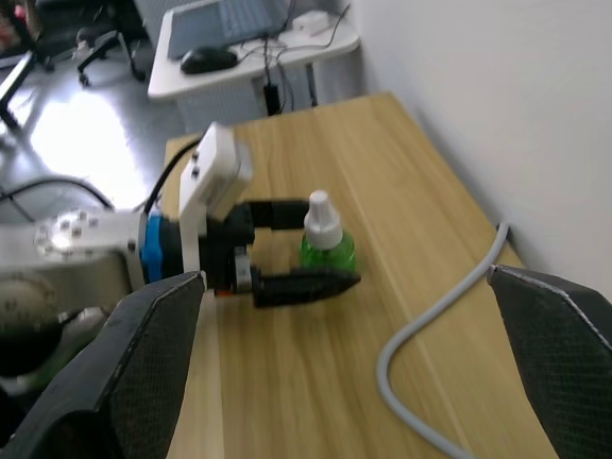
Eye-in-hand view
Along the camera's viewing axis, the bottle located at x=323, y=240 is 30.1 cm out.
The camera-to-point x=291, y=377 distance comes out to 27.4 cm.
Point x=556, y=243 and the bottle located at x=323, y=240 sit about 16.3 cm from each other.
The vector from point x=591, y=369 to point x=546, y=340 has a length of 1.2 cm.
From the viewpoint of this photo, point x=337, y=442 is 24.3 cm away.
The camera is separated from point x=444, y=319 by 28.7 cm.
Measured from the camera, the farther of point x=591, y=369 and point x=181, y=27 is point x=181, y=27.
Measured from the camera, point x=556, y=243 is 28.5 cm away.
